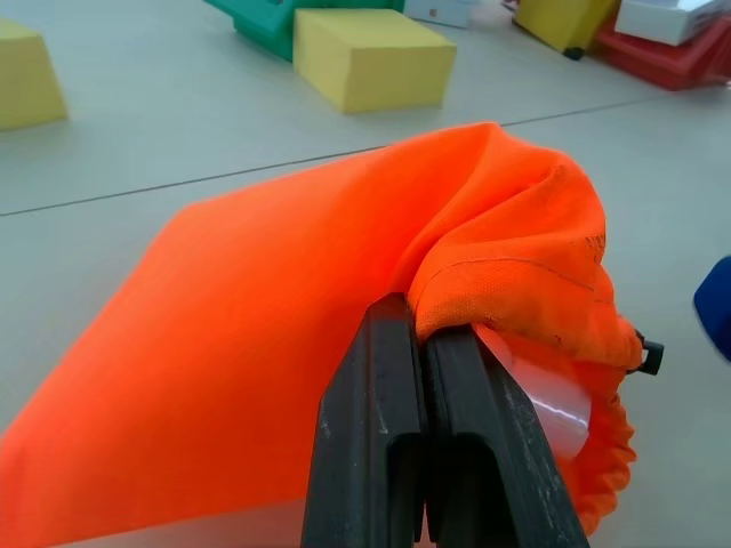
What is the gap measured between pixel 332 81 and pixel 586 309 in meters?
0.30

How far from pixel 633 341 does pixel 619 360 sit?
0.01 meters

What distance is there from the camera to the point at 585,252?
0.292 feet

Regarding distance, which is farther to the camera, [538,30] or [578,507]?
[538,30]

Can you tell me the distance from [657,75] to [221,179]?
52.6 cm

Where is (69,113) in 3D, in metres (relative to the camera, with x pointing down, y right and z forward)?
(-0.102, -0.187, 0.282)

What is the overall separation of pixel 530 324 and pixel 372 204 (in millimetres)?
48

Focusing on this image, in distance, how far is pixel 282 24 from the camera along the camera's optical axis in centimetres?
37.4

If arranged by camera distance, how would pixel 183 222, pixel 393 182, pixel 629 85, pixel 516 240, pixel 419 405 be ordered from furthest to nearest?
pixel 629 85
pixel 183 222
pixel 393 182
pixel 516 240
pixel 419 405

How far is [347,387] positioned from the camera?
6.7cm

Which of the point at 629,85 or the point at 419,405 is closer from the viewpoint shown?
the point at 419,405

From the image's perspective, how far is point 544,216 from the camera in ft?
0.31

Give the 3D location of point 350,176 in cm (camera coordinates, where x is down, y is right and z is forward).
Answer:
(-2.6, -0.4, 11.8)

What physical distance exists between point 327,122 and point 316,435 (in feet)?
0.97

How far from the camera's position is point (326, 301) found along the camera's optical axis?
0.328ft

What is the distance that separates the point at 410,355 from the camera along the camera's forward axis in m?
0.07

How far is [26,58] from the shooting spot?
24.8cm

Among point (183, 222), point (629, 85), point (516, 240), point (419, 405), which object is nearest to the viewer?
point (419, 405)

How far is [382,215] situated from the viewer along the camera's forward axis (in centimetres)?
11.0

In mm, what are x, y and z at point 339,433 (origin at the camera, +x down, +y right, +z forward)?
(22, -3, 61)

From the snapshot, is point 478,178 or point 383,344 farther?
point 478,178

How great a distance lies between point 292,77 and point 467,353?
367 millimetres

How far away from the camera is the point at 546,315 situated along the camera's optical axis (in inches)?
3.30
